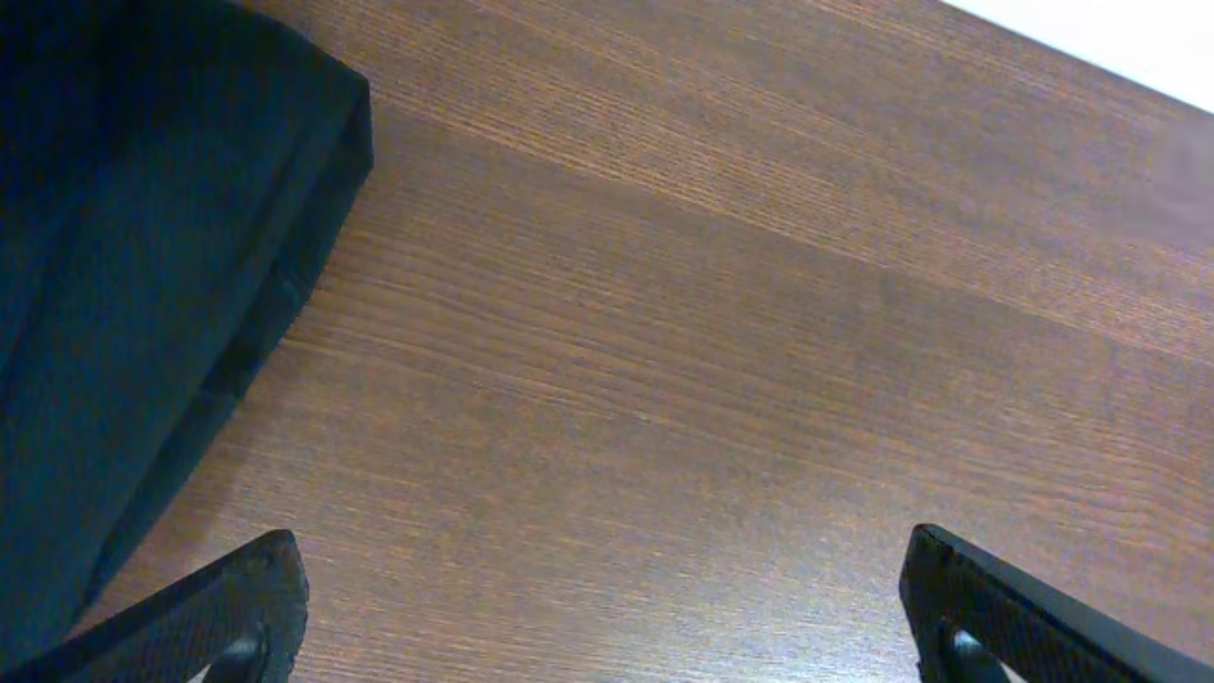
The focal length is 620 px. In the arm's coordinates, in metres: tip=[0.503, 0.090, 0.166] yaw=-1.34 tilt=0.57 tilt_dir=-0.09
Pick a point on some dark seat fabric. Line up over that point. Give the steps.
Dark seat fabric: at (186, 120)
Going straight down, the gripper lands at: (524, 451)
Offset right in the picture ≈ -0.111 m
Offset up in the picture ≈ 0.108 m
Picture right, in the arm's axes = (cos(yaw), sin(yaw)) = (cos(-1.34), sin(-1.34)) = (0.229, -0.973)
Picture up, in the arm's axes = (-sin(yaw), cos(yaw)) = (0.973, 0.229)
Move = offset right × picture right + offset up × picture up = -0.111 × (0.229, -0.973) + 0.108 × (0.973, 0.229) = (0.080, 0.133) m
New position = tip + move = (0.503, 0.090) + (0.080, 0.133) = (0.583, 0.223) m
Length of the move = √(0.080² + 0.133²) = 0.155 m
Lined up already (within 0.02 m)? 0.155 ≥ 0.02, so no
